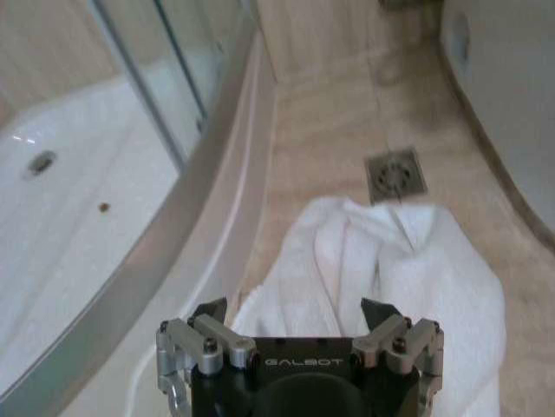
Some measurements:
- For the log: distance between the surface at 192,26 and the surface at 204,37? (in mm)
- Estimated: 33 mm.
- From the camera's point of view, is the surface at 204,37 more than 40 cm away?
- Yes
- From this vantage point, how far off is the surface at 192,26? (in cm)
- I'd say 45.8 cm.
